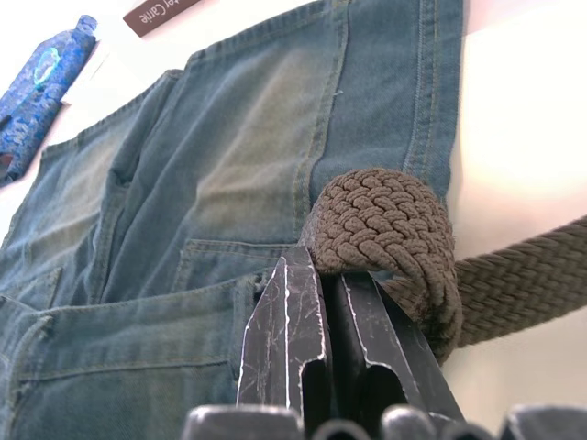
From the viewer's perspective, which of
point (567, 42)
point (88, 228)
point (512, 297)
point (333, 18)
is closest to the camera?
point (512, 297)

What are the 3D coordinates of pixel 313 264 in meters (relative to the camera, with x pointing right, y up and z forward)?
(0.004, -0.009, 0.079)

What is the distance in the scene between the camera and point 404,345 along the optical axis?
62mm

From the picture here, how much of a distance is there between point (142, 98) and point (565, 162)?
420 millimetres

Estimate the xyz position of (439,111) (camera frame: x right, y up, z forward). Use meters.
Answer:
(0.077, 0.058, 0.189)

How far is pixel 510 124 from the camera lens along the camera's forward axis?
0.553 feet

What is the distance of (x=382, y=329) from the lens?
6.3 cm

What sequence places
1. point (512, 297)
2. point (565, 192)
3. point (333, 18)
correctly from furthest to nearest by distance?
1. point (333, 18)
2. point (565, 192)
3. point (512, 297)

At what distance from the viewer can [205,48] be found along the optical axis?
1.340ft

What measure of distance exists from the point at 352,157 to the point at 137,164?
0.730 feet

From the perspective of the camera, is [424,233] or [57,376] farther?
[57,376]

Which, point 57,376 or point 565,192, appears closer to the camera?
point 565,192

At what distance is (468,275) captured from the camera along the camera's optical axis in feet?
0.332

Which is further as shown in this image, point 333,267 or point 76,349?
point 76,349

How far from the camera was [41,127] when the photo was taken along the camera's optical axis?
587 millimetres

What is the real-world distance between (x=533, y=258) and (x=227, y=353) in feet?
0.448

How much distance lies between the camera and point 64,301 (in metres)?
0.292

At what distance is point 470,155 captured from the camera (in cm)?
17.2

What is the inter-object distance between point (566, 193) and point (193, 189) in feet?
0.743

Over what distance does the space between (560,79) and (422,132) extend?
0.065 m

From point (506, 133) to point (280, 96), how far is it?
0.526 ft

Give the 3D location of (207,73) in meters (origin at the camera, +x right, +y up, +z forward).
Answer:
(-0.084, 0.145, 0.351)

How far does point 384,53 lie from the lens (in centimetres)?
23.0
